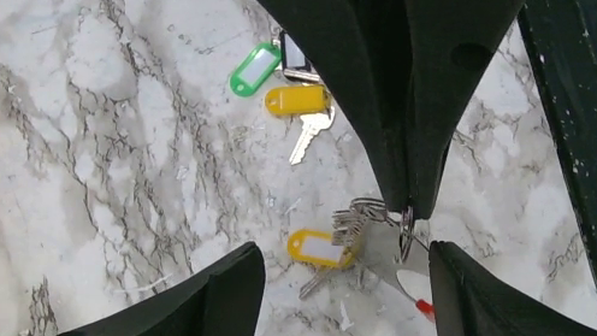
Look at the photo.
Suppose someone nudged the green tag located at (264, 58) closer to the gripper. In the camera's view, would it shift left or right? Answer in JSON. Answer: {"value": "right"}
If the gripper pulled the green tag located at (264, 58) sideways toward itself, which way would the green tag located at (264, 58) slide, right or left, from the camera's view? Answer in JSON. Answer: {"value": "right"}
